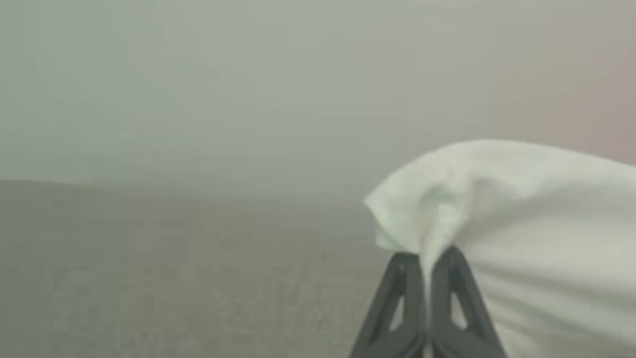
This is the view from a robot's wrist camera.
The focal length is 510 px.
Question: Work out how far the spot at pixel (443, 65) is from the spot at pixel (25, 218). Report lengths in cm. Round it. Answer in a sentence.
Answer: The distance is about 30 cm.

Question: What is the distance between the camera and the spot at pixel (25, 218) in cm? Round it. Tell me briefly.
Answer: 35 cm from the camera.

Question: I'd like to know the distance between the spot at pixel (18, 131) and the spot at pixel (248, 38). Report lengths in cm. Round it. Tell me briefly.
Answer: Just about 27 cm.

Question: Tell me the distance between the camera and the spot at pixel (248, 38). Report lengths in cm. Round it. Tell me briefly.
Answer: Roughly 45 cm.

